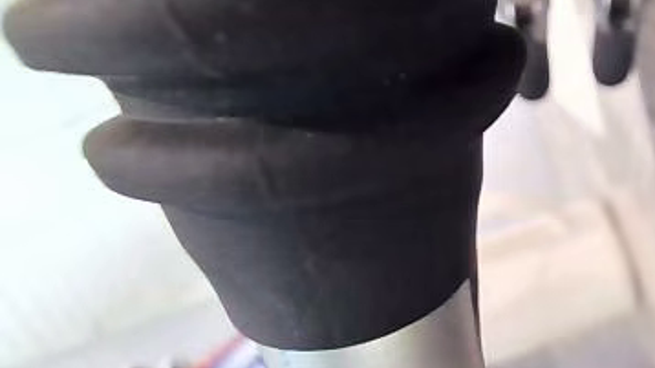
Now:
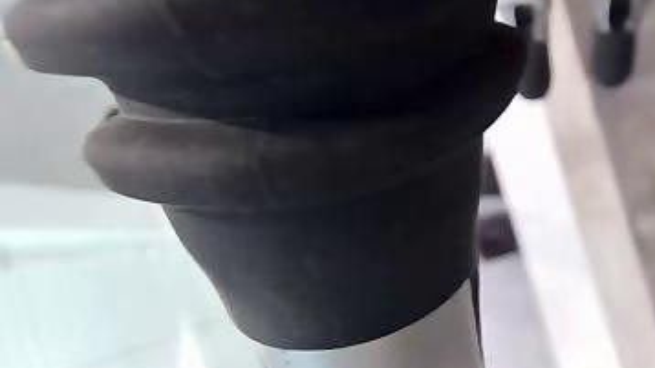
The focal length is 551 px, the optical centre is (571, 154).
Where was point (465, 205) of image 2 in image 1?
on the gripper
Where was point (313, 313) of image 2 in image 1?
on the gripper
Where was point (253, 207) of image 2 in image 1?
on the gripper
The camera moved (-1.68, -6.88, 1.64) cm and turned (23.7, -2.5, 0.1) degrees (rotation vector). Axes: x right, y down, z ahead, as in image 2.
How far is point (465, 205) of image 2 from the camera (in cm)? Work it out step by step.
Same point in image 1: it moves with the camera, so can't triangulate
Estimated depth ≈ 7.0 cm
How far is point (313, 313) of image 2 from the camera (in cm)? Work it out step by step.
Same point in image 1: it moves with the camera, so can't triangulate
Estimated depth ≈ 6.3 cm
